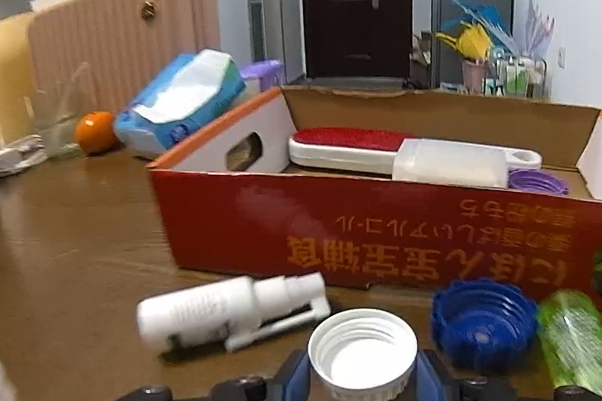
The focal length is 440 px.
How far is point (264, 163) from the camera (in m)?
0.371
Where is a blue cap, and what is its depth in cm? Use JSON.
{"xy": [486, 325], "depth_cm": 19.8}
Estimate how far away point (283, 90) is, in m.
0.418
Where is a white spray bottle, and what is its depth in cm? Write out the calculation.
Location: (226, 310)
Opposite edges: (225, 280), (241, 347)
Size in the image = √((241 − 225)² + (347 − 280)²) = 69 px
True size ≈ 3.5 cm
Depth = focal length × true size / size in the image = 440 × 3.5 / 69 = 22.3 cm
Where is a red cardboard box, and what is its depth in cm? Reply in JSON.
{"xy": [421, 245], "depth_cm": 22.8}
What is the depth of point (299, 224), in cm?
23.5
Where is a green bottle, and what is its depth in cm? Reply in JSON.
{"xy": [578, 345], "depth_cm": 17.1}
